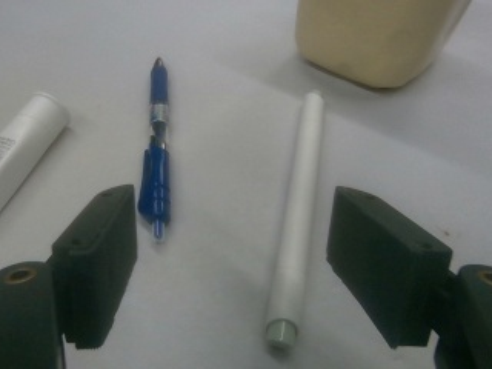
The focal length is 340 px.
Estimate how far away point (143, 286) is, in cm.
14.8
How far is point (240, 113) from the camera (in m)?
0.210
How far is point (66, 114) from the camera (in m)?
0.204
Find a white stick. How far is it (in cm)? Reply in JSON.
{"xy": [295, 223], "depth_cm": 15.6}
